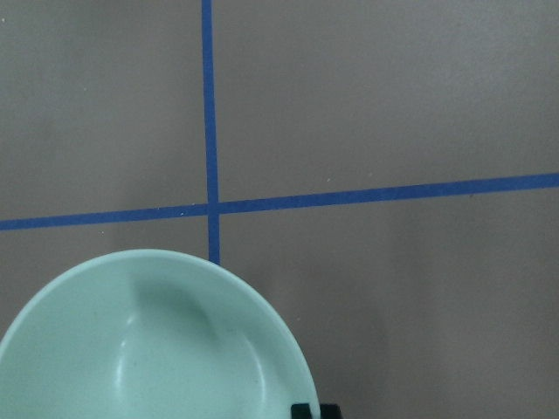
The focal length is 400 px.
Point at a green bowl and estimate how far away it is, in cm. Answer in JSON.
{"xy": [138, 333], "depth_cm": 20.0}
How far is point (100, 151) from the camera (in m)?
0.37
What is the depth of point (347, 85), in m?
0.32
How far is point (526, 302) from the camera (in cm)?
27.2
